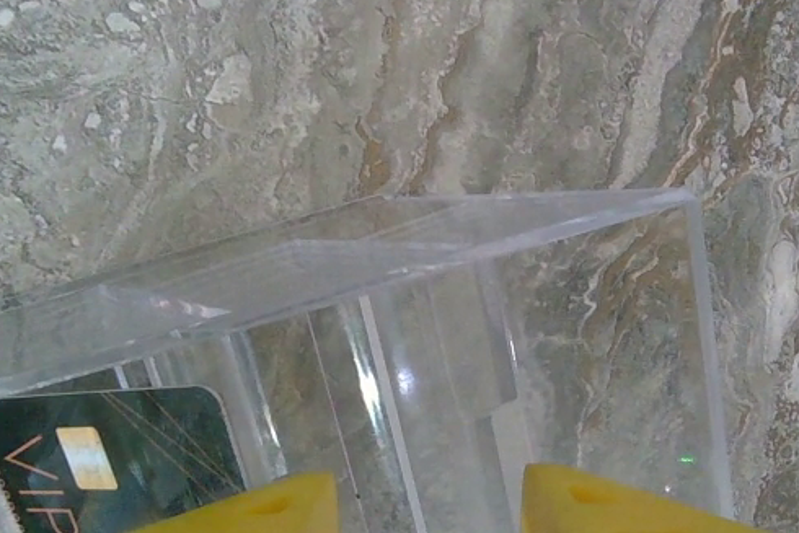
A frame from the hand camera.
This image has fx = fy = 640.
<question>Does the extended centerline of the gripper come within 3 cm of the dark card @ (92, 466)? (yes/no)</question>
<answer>No.</answer>
